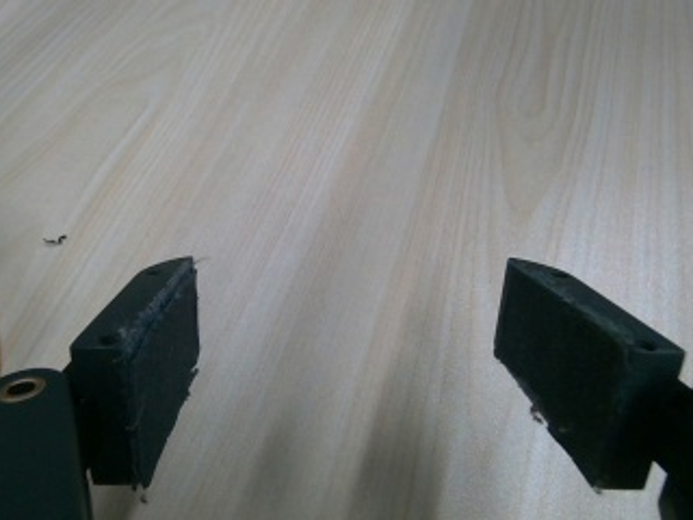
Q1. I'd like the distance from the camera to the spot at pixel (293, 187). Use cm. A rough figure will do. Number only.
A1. 18

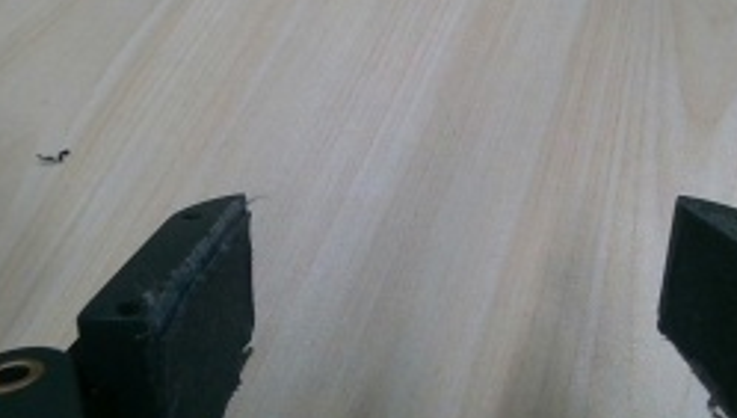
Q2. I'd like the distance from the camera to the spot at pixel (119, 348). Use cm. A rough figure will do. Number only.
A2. 7

